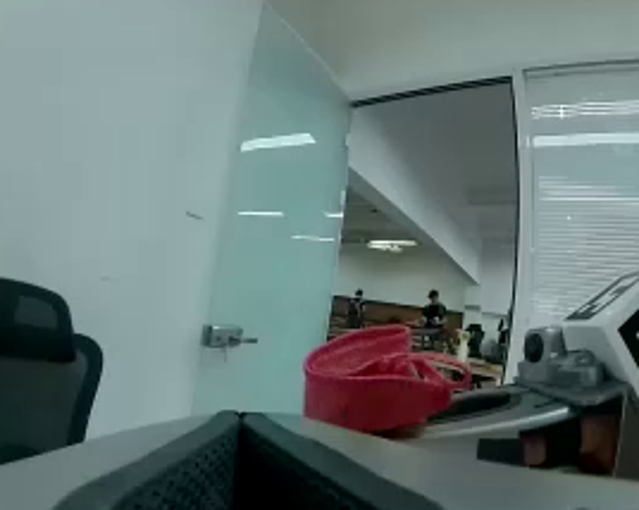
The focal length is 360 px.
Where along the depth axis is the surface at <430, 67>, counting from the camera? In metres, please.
1.847 m.

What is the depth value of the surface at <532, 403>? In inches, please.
7.1 in.

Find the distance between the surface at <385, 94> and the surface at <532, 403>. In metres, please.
2.058 m.

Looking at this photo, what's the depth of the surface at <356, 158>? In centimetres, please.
256.0 cm.

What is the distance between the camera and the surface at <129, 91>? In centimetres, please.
96.1 cm.

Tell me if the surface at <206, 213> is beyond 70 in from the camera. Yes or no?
No.

